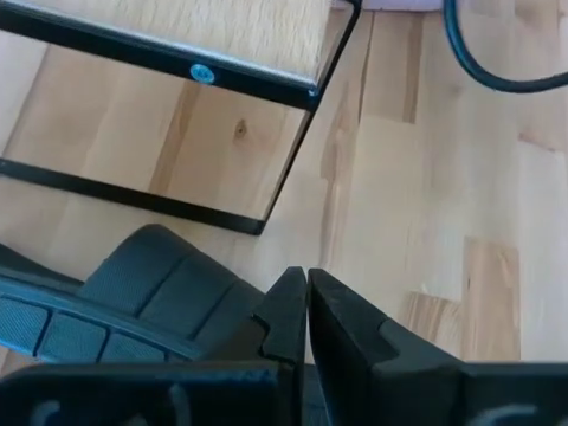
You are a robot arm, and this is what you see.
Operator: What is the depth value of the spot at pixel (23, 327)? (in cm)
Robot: Somewhere near 13.4 cm.
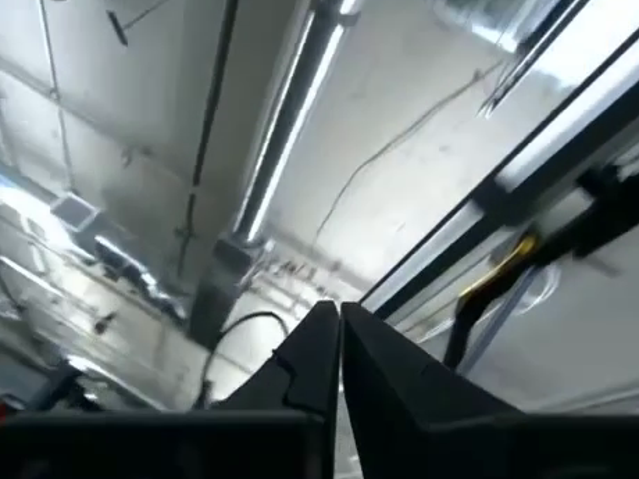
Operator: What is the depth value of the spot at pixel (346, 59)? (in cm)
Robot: Somewhere near 215.2 cm.
